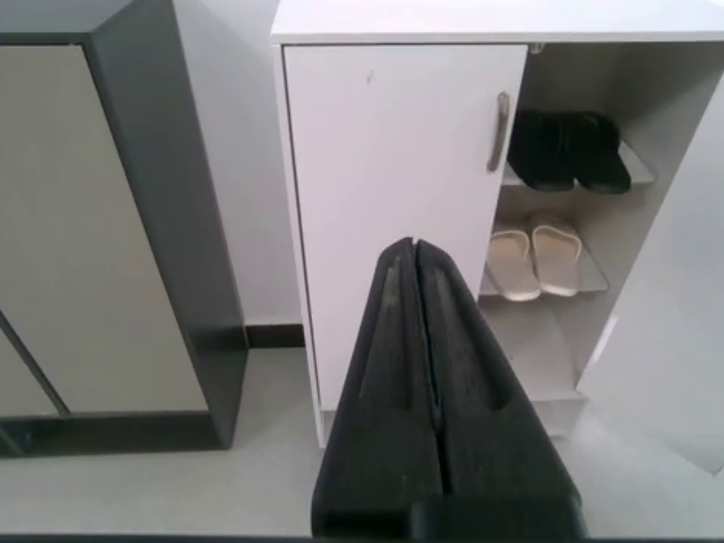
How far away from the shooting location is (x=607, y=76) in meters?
0.761

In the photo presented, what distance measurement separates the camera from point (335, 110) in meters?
0.510

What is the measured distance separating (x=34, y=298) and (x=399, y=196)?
48.6 centimetres

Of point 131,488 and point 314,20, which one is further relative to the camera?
point 131,488

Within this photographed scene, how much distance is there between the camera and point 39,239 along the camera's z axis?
598 millimetres

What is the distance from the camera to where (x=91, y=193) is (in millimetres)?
563

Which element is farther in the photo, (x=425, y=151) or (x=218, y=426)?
(x=218, y=426)

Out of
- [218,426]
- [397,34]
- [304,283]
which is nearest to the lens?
[397,34]

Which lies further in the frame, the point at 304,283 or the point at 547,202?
the point at 547,202

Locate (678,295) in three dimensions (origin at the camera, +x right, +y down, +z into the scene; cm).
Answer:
(42.0, 3.2, 65.7)

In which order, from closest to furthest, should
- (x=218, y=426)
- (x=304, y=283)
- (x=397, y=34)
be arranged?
(x=397, y=34) → (x=304, y=283) → (x=218, y=426)

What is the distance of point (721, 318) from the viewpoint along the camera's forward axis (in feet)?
2.078

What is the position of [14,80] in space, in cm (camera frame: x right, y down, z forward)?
(-32.6, -17.9, 48.1)

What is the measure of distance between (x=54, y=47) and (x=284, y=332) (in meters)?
0.705

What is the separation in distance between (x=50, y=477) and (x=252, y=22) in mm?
825

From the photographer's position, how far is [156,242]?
61.6cm

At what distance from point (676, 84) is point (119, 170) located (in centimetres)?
65.8

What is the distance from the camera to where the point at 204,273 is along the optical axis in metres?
0.806

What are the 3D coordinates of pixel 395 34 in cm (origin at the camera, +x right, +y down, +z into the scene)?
(3.1, -21.8, 46.6)

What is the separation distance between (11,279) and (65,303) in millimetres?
66

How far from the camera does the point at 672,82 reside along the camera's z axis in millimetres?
613

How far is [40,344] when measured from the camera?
712 mm

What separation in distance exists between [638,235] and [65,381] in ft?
2.817
